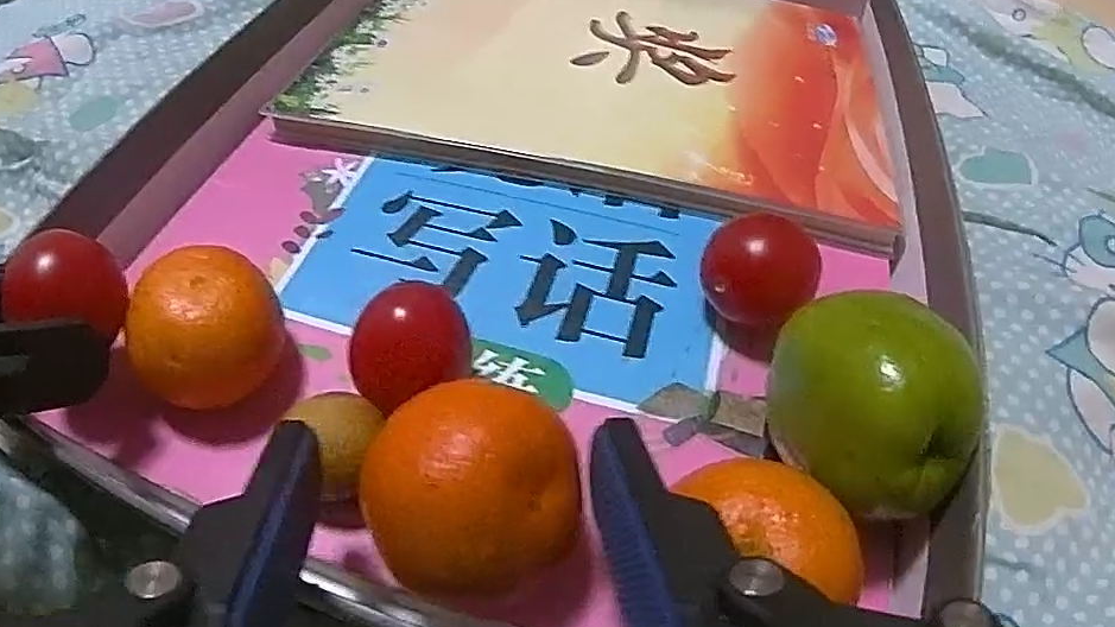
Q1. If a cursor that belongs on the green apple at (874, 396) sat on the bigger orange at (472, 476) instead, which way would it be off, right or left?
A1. Left.

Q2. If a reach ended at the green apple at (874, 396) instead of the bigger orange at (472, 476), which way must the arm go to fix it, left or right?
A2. Left.

